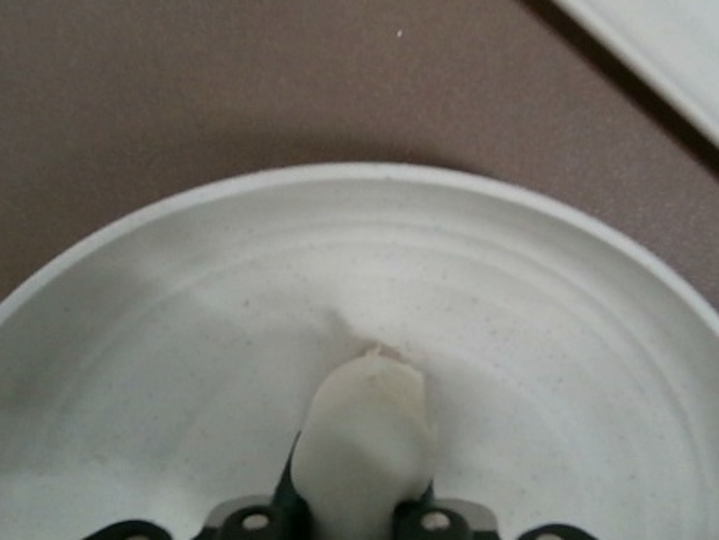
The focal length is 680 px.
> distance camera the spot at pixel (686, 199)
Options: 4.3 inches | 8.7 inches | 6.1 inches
6.1 inches
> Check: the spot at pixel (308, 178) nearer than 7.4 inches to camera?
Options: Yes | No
Yes
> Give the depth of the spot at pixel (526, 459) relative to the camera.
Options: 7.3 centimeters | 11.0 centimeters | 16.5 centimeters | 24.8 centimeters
16.5 centimeters
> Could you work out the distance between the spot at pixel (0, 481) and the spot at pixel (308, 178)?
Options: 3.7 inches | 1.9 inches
3.7 inches
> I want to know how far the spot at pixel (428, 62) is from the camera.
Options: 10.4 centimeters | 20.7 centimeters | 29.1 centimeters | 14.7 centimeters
14.7 centimeters
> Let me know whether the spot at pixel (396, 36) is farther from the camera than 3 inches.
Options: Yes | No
Yes
